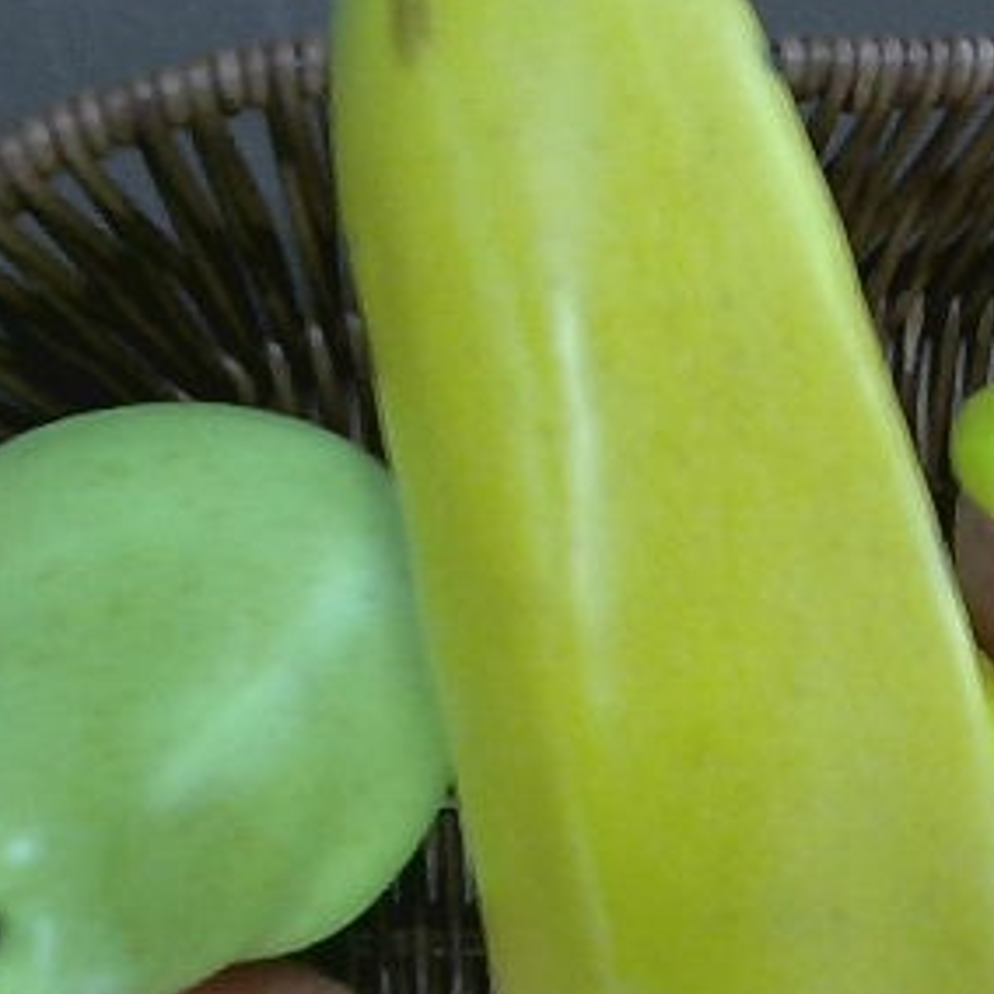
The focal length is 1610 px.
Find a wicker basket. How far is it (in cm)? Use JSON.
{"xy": [131, 246], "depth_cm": 20.1}
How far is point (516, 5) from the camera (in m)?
0.108
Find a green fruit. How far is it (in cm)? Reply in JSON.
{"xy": [33, 754], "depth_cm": 16.0}
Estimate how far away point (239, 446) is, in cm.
18.1
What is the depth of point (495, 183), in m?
0.107
